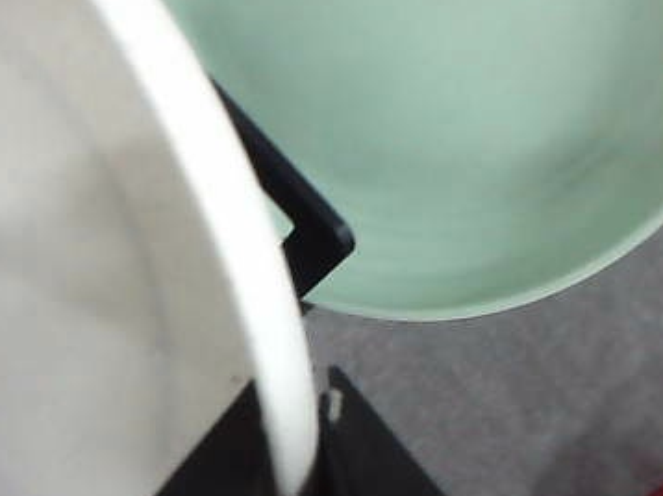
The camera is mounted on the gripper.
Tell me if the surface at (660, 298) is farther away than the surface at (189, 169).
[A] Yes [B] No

A

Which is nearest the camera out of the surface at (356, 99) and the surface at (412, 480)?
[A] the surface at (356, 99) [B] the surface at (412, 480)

B

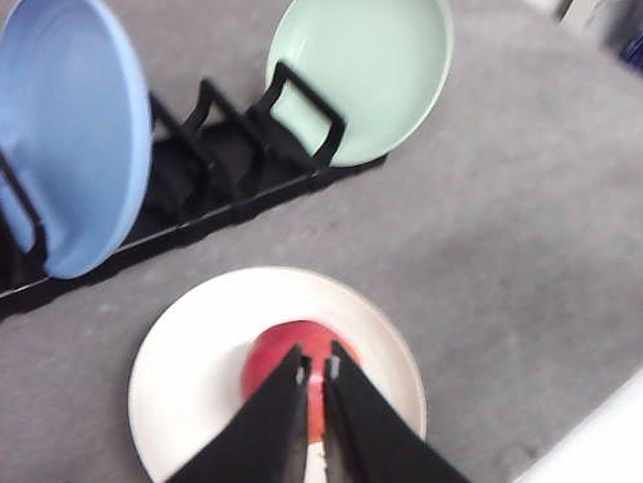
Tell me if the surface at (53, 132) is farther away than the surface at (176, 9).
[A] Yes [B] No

B

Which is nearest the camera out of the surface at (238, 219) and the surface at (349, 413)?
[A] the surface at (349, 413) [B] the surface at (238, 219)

A

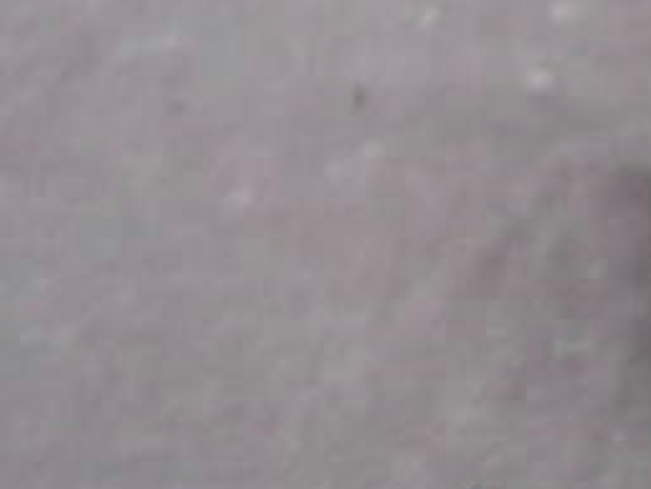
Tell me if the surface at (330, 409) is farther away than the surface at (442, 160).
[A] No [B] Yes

A

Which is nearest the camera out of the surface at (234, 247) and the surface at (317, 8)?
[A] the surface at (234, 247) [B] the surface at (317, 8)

A

